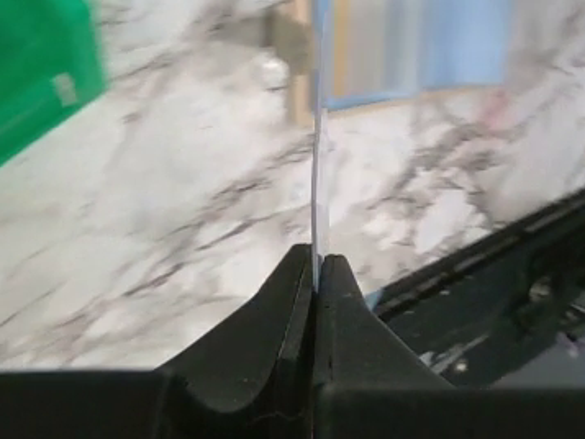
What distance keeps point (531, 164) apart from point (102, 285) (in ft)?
1.062

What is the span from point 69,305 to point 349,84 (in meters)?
0.173

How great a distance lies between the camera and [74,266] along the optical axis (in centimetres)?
29.2

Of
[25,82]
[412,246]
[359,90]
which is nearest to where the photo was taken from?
[25,82]

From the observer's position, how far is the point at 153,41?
0.275 meters

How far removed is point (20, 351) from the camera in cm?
29.2

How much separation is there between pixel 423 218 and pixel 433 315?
0.084 metres

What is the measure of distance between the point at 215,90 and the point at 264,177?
0.055 meters

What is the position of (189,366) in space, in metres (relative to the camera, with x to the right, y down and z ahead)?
(-0.013, 0.018, 0.082)

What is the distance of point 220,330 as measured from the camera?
0.097m

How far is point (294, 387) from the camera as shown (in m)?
0.078

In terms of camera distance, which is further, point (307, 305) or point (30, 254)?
point (30, 254)

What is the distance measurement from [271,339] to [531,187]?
0.434 m

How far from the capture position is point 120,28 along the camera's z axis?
0.870ft

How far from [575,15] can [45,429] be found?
0.488 m

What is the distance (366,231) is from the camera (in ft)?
1.286

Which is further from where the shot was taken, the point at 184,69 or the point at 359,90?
the point at 359,90

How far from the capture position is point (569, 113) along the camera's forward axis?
18.79 inches

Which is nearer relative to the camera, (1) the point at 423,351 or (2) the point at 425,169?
(2) the point at 425,169

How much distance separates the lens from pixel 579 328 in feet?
1.968

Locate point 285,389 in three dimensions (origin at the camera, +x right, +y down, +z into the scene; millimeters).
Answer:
(-1, 20, 76)

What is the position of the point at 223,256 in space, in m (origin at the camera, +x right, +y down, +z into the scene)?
(-0.035, 0.019, 0.337)

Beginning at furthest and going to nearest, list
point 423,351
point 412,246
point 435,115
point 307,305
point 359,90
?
point 423,351
point 412,246
point 435,115
point 359,90
point 307,305
